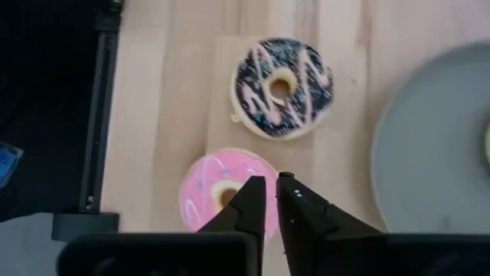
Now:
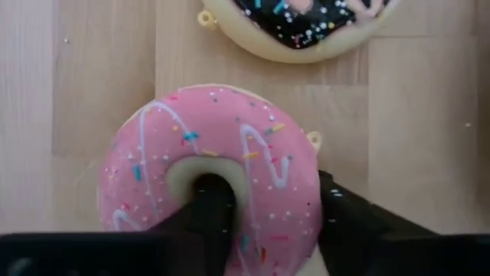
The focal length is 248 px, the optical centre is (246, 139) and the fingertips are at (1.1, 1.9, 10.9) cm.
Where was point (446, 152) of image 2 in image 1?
[350, 186]
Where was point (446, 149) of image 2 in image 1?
[350, 185]
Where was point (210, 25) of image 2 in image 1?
[238, 121]
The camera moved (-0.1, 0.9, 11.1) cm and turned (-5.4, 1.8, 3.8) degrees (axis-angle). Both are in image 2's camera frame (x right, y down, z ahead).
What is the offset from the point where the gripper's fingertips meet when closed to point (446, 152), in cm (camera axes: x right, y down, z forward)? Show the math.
In image 1: (350, 186)
Lens distortion: small
Corrected for the turn = (350, 186) rotated by (5.4, -1.8, -3.8) degrees = (342, 155)
Parallax in x = 342 - 446 = -104 px
Pixels from centre = 342 - 246 = 96 px
Depth = (focal length * move right - pixels from centre * move ahead) / parallax = (248 * (-0.1) - 96 * 11.1) / (-104) = (-24.8 - 1065.6) / (-104) = -1090.4 / (-104) = 10.5 cm
Right of the camera = (x - centre x) * depth / focal length = (446 - 246) * 10.5 / 248 = 8.5 cm
Down from the camera = (y - centre y) * depth / focal length = (152 - 139) * 10.5 / 248 = 0.6 cm
From the fingertips = (right, down, depth) - fingertips = (8.5, 0.6, 10.5) - (1.1, 1.9, 10.9) = (7.4, -1.3, -0.4) cm
If I closed now, would that point be between the fingertips? no
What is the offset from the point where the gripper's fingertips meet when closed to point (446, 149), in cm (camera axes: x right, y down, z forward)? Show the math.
In image 1: (350, 185)
Lens distortion: small
Corrected for the turn = (350, 185) rotated by (5.4, -1.8, -3.8) degrees = (342, 154)
Parallax in x = 342 - 446 = -104 px
Pixels from centre = 342 - 246 = 96 px
Depth = (focal length * move right - pixels from centre * move ahead) / parallax = (248 * (-0.1) - 96 * 11.1) / (-104) = (-24.8 - 1065.6) / (-104) = -1090.4 / (-104) = 10.5 cm
Right of the camera ~ 8.6 cm
Down from the camera ~ 0.5 cm
From the fingertips = (right, down, depth) - fingertips = (8.6, 0.5, 10.5) - (1.1, 1.9, 10.9) = (7.5, -1.4, -0.4) cm
If I closed now, would that point be between the fingertips? no
